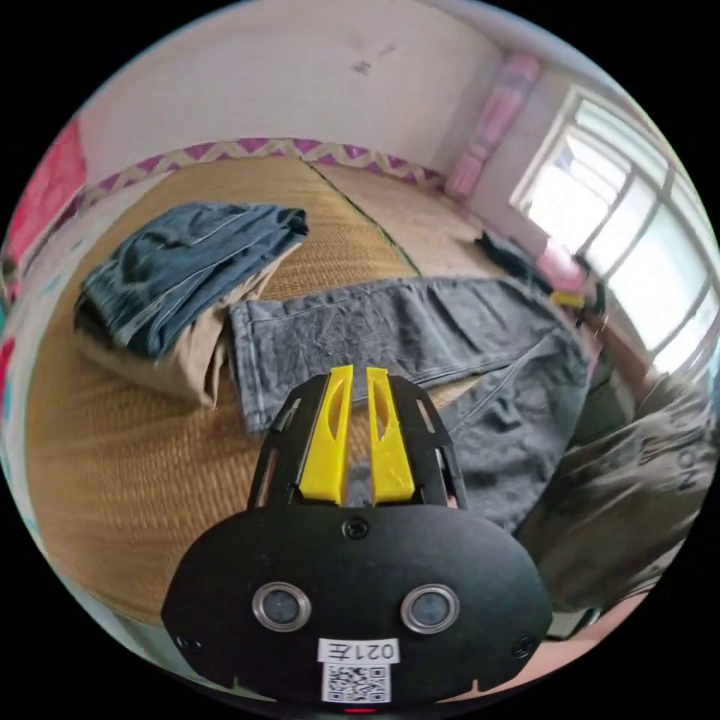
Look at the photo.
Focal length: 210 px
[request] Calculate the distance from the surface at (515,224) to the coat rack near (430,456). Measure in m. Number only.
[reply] Not in frame.
[request] Give me the range from the camera to the surface at (520,349). Measure in m. Number only.
[reply] 0.550
[request] What's the depth to the flat leg near (375,329), in m? Number only.
[reply] 0.409
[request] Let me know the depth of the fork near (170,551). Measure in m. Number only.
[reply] Not found.
